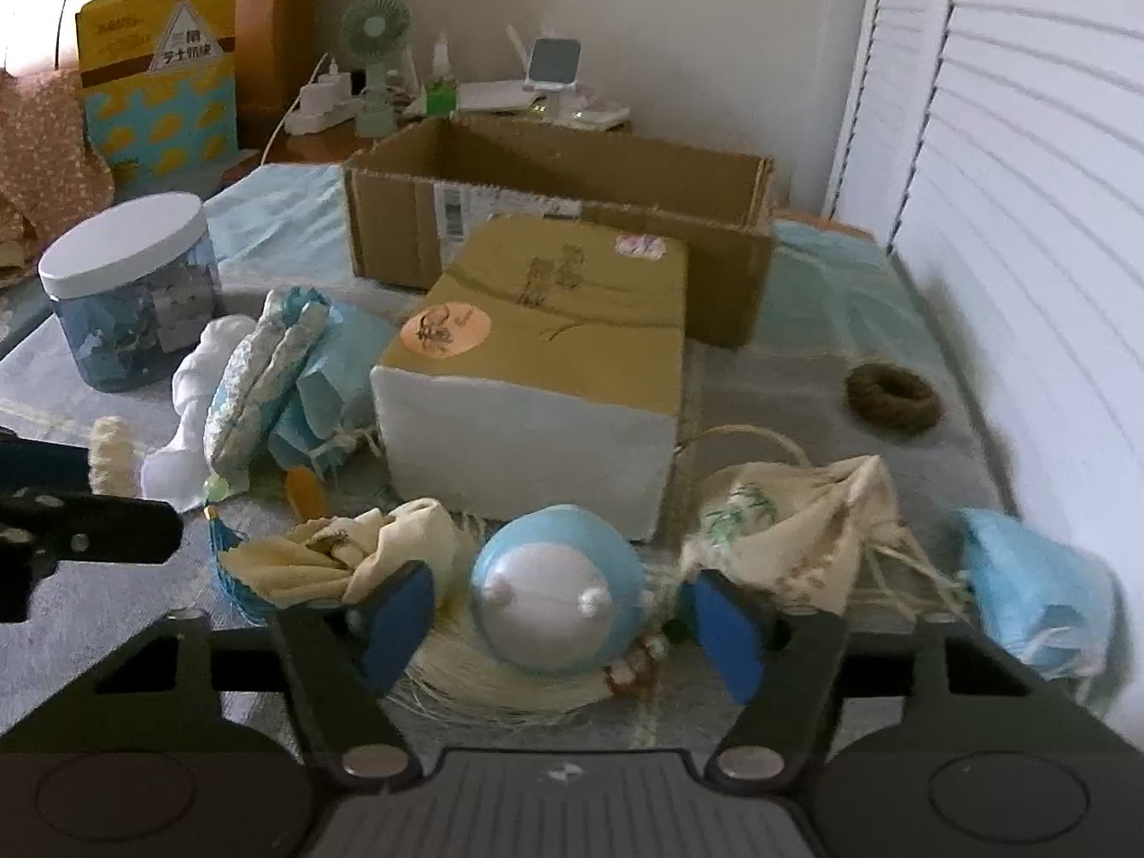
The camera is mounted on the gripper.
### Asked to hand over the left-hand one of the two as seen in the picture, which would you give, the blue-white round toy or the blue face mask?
the blue-white round toy

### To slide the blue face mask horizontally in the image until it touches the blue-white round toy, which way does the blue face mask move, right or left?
left

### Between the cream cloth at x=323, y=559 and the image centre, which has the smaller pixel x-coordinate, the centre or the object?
the object

